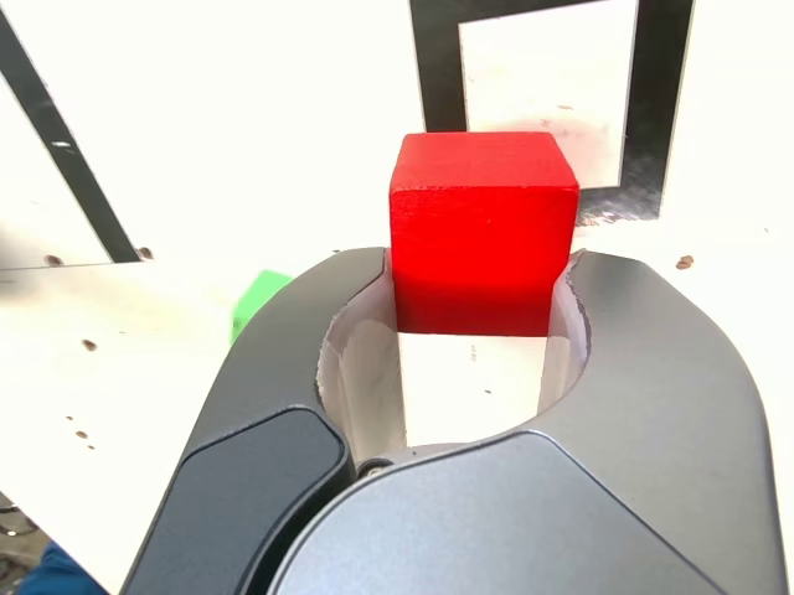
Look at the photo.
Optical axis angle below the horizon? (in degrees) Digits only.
53

